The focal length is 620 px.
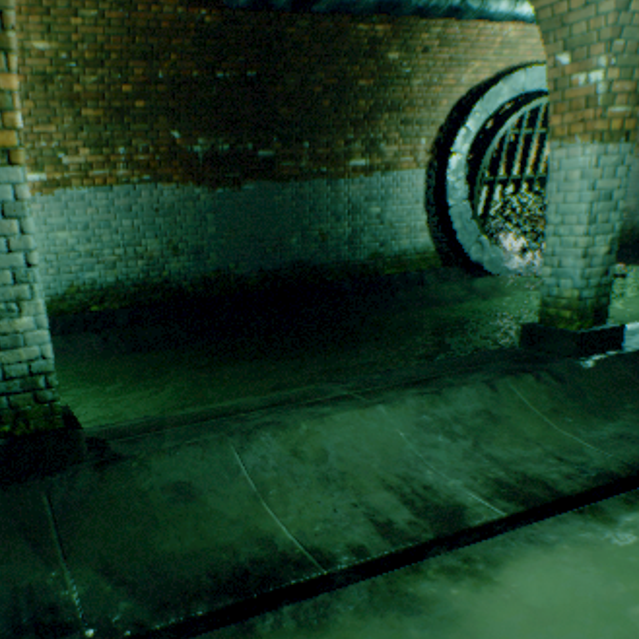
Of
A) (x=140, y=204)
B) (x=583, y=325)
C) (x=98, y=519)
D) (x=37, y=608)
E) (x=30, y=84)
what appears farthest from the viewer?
(x=140, y=204)

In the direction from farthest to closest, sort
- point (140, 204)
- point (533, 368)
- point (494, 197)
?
1. point (494, 197)
2. point (140, 204)
3. point (533, 368)

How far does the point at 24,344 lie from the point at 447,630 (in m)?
2.84

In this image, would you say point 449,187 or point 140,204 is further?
point 449,187

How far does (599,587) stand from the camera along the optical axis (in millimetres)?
3255

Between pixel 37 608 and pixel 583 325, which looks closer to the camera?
pixel 37 608

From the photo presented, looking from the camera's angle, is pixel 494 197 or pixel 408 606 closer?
pixel 408 606

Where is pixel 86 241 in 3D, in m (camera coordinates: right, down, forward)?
(-3.22, -1.03, 8.43)

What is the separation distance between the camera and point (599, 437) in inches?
193

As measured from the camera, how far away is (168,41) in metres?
8.27

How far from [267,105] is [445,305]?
425cm

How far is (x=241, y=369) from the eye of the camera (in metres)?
7.90

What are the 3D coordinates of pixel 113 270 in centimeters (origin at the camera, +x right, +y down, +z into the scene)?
(-294, -65, 867)

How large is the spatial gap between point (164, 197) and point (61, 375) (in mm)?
3019

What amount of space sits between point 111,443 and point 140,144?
563 centimetres

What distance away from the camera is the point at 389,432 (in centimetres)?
459

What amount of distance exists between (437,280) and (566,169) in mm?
5591

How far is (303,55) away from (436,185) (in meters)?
3.27

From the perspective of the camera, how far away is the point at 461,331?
976cm

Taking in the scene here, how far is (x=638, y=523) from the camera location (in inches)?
155

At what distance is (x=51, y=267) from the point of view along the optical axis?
8.23 metres

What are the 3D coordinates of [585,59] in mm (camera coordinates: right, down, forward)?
(2083, -2021, 5760)

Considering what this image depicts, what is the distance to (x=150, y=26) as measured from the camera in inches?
316
